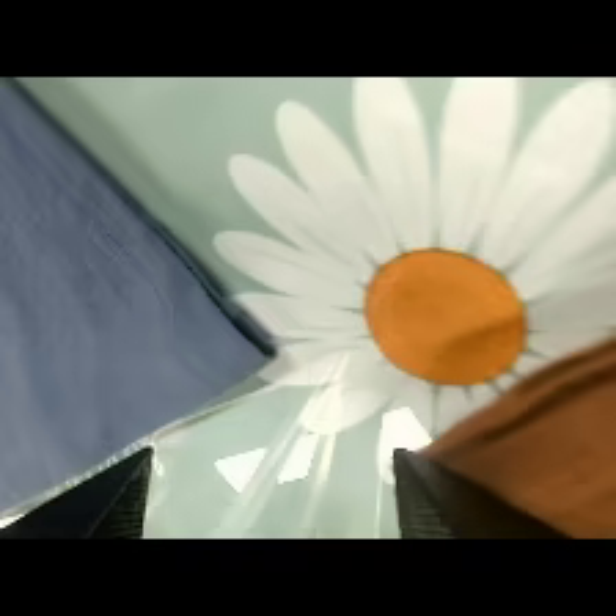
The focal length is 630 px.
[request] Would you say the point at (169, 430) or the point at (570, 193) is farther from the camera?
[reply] The point at (169, 430)
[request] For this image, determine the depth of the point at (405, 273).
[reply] 0.166 meters
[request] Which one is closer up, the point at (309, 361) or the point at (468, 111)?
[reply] The point at (468, 111)
